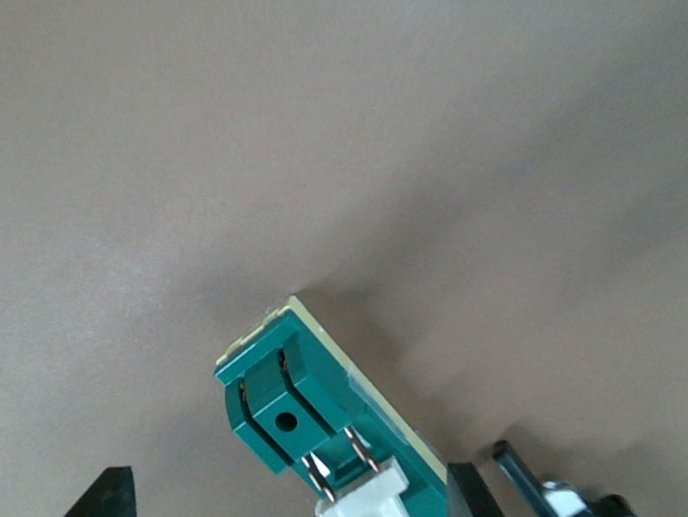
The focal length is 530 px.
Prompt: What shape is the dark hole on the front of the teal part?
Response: It's round.

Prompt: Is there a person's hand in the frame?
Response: No, there's no hand in view.

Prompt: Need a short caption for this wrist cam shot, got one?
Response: Teal part with metal pins on a plain grey surface

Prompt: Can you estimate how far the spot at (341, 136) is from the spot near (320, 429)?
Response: 12 centimetres

